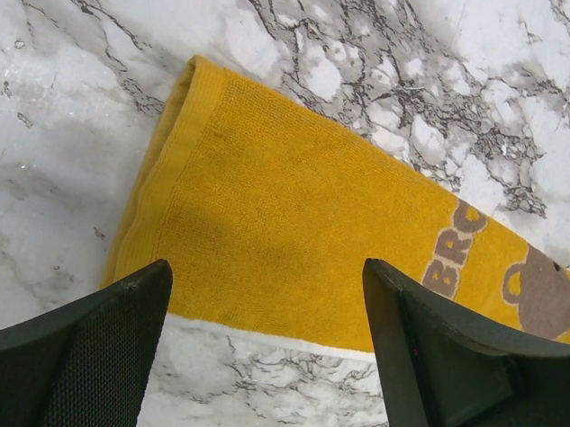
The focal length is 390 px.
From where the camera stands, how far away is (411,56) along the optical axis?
0.243 meters

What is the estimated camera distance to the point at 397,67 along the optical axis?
0.239 meters

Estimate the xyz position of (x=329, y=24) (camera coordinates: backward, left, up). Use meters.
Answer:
(-0.212, -0.024, 0.103)

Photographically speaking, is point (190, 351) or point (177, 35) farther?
point (190, 351)

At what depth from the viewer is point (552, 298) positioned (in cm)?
35.6

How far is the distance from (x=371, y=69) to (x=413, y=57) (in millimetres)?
35

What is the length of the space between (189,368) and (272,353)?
0.160 feet

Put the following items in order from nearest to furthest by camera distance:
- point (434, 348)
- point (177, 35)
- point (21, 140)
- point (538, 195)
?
point (434, 348) < point (21, 140) < point (177, 35) < point (538, 195)

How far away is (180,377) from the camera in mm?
202

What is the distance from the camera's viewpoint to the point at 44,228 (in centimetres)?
16.3

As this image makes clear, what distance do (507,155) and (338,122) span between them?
16.4 cm

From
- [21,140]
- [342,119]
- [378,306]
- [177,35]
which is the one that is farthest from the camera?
[342,119]

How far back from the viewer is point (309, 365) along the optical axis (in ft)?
0.793

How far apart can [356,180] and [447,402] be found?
159 millimetres

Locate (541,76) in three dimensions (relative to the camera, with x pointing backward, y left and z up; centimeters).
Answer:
(-30.8, -20.4, 10.9)

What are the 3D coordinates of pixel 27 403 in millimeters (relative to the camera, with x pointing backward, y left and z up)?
(-65, 44, -32)

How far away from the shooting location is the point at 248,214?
7.86 inches

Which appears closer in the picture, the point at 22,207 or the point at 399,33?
the point at 22,207

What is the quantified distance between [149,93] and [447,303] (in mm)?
149

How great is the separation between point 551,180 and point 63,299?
37.6 cm

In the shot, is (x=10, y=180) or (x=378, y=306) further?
(x=10, y=180)

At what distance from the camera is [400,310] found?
0.106 metres

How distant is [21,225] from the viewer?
0.159m
